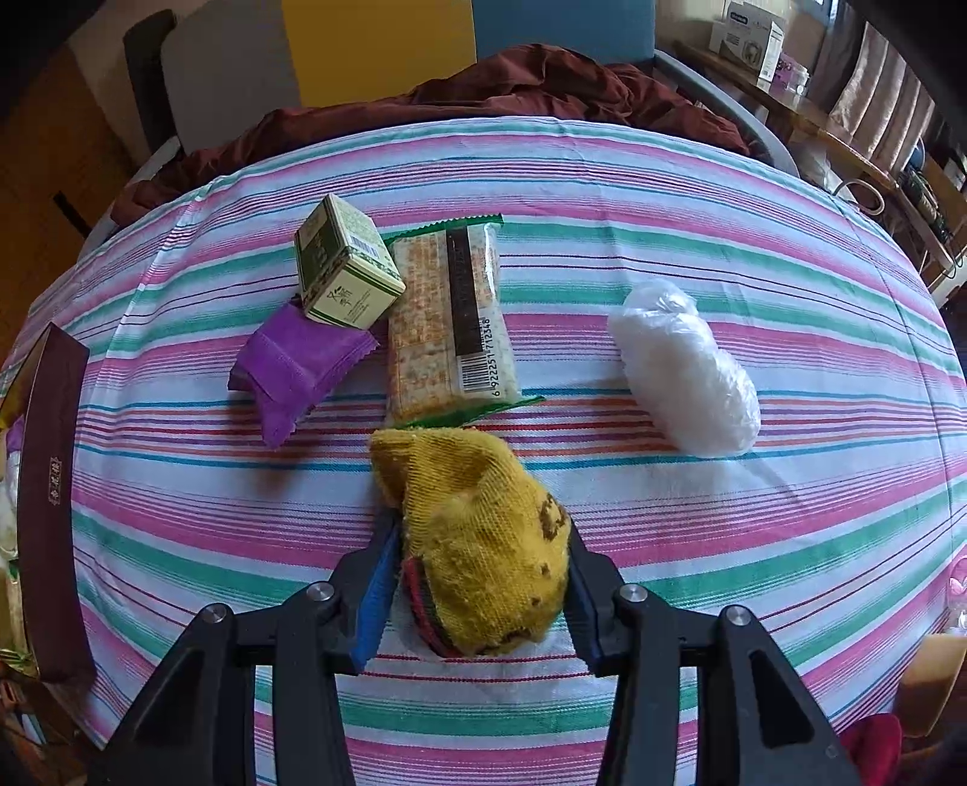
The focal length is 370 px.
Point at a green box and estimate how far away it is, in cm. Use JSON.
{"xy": [345, 272], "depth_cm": 11.9}
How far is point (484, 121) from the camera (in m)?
0.234
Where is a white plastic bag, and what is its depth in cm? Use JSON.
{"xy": [686, 369], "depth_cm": 11.1}
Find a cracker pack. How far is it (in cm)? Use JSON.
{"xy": [451, 321], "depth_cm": 13.4}
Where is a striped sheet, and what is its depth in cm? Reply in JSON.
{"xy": [665, 200], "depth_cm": 18.8}
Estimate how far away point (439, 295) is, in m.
0.139
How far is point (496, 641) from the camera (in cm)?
7.7
